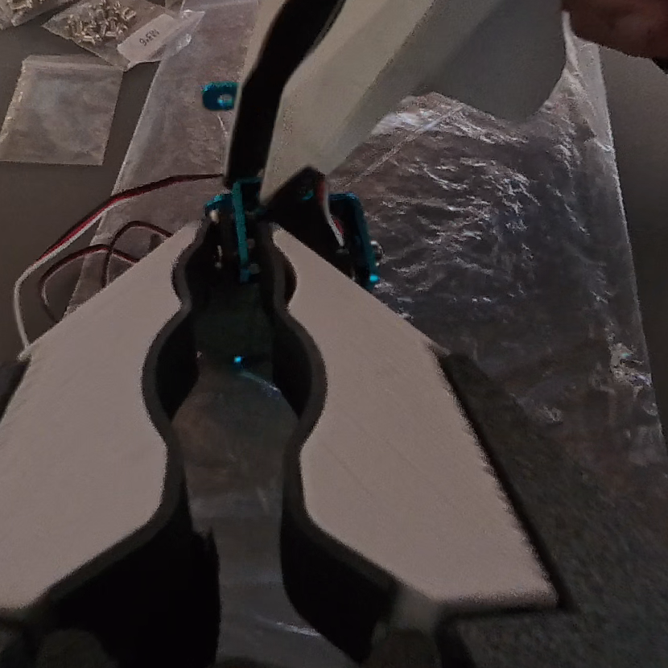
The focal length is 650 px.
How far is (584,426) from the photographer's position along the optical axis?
0.644 feet

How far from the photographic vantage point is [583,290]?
0.720ft

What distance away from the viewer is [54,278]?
0.643ft

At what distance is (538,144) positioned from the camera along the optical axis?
0.815ft

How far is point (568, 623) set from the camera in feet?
0.22

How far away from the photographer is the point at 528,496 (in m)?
0.08

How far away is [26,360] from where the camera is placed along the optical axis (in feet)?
0.29
